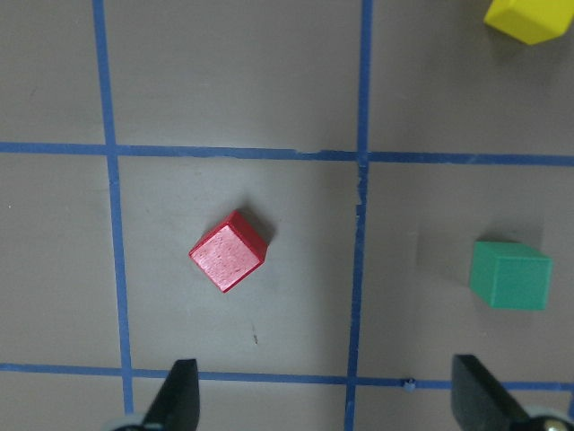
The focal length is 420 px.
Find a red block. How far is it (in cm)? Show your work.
Pixel: (231, 250)
Endpoints: (205, 274), (254, 230)
Span in the image = √((254 − 205)² + (274 − 230)²) = 66 px
Real span ≈ 6.3 cm
Distance = focal length × real span / span in the image = 420 × 6.3 / 66 = 40.1 cm
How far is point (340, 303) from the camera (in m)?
0.429
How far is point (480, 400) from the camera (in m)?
0.122
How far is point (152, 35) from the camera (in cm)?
37.5
